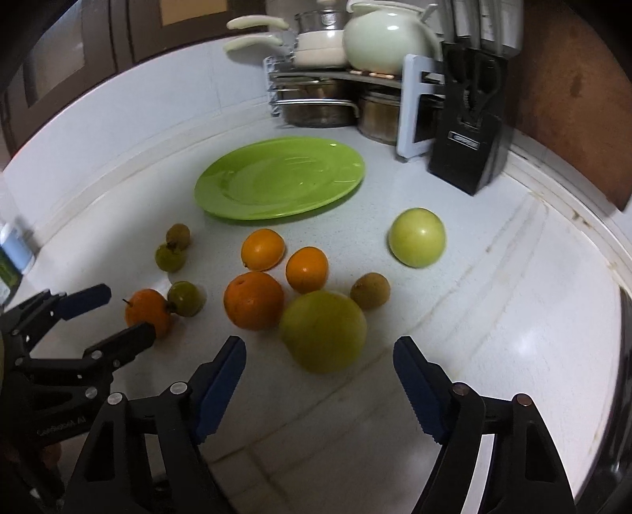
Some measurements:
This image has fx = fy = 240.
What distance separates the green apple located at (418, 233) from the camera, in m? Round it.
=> 0.17 m
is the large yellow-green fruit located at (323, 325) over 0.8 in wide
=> yep
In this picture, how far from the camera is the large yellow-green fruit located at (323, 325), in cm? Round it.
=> 12 cm
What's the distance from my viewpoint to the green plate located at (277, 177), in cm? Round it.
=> 30 cm
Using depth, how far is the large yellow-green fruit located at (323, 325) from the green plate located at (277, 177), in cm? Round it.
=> 24 cm
